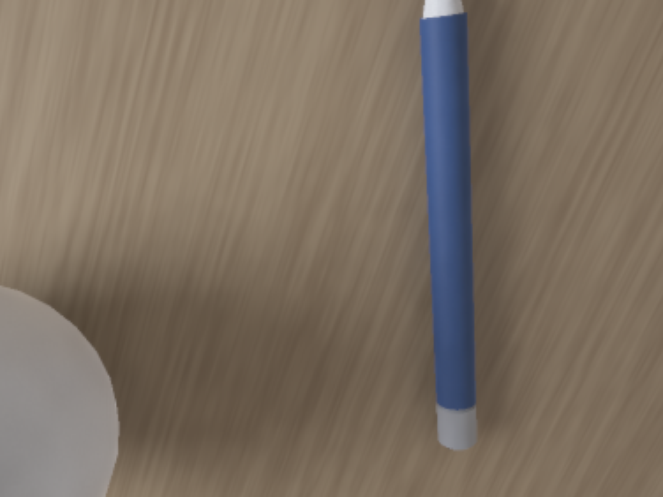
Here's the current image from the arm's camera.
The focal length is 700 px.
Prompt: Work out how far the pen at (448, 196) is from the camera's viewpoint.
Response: ~17.4 cm

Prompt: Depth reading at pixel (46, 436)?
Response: ~13.0 cm

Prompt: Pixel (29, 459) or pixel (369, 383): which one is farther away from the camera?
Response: Pixel (369, 383)

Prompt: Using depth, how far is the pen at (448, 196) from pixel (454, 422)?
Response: ~6.2 cm

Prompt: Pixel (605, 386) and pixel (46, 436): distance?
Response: ~15.2 cm

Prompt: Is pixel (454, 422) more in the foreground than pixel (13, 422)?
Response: Nope

